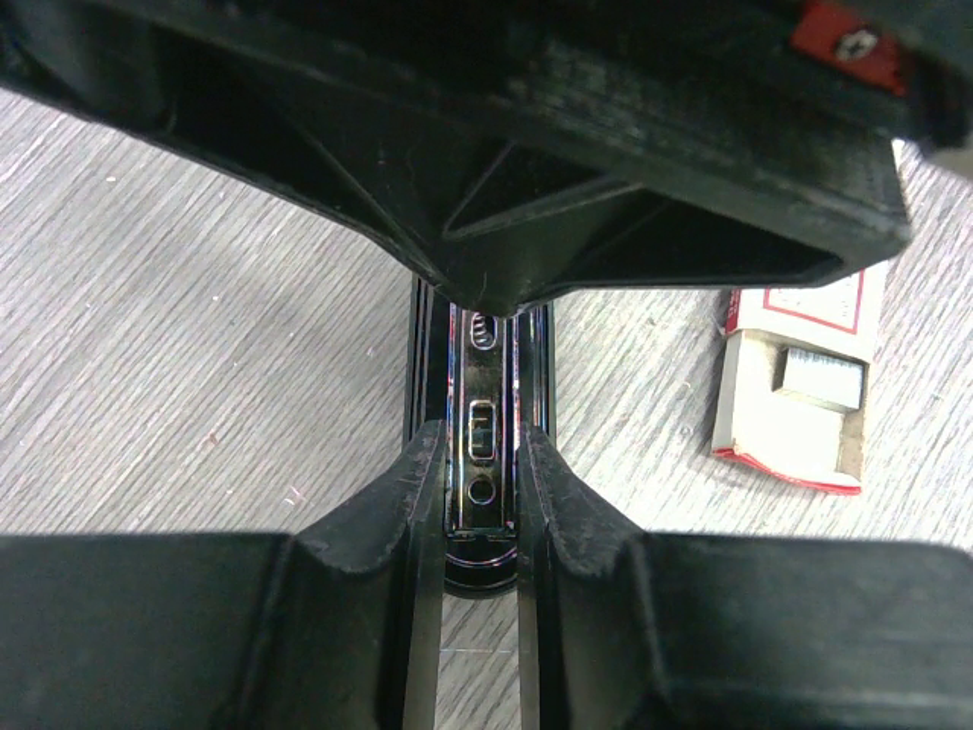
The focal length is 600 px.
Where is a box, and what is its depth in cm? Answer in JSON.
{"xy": [792, 406], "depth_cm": 16.2}
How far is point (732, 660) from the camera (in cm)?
3.0
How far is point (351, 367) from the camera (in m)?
0.169
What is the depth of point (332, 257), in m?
0.176
